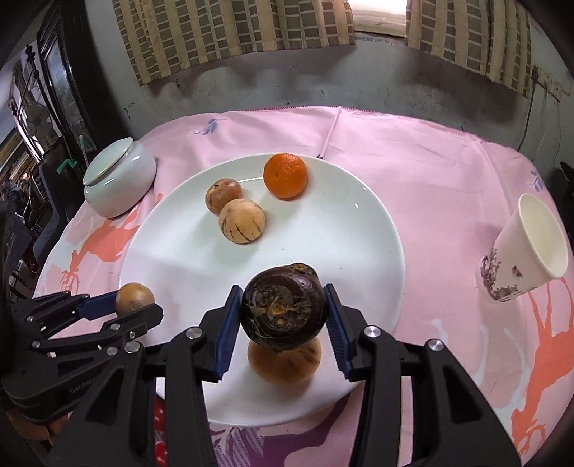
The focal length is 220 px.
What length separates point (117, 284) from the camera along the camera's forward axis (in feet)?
0.657

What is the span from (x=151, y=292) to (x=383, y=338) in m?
0.169

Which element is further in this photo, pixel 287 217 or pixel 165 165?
pixel 165 165

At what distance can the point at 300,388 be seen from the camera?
0.119m

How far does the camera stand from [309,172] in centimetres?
22.1

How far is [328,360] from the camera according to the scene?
0.130 meters

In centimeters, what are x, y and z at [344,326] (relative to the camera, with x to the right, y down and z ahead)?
(2.4, 3.6, 8.0)

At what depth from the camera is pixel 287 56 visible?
58.7 cm

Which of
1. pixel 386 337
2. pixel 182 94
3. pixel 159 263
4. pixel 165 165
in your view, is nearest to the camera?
pixel 386 337

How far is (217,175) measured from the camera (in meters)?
0.240

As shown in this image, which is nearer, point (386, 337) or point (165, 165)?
point (386, 337)

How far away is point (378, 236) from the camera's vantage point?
166 mm

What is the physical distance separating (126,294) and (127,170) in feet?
0.678

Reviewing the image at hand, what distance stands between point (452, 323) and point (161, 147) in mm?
501

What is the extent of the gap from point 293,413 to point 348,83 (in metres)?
0.847

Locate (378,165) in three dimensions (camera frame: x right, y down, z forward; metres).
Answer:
(0.110, -0.082, 0.233)

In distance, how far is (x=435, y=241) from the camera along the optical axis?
0.172m
